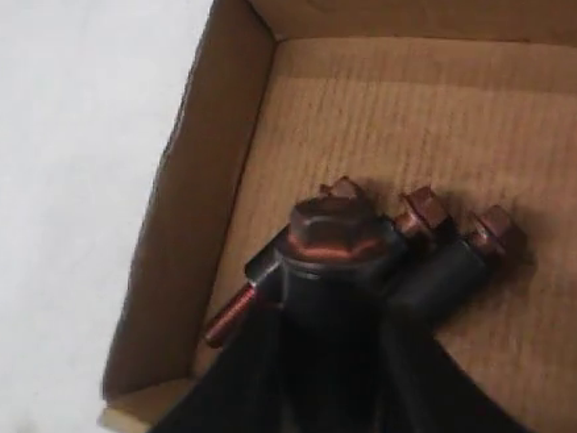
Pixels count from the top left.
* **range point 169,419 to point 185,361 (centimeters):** 16.2
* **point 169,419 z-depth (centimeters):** 8.2
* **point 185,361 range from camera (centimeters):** 24.0
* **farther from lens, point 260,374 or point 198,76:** point 198,76
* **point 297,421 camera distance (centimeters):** 11.6
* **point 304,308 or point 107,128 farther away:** point 107,128
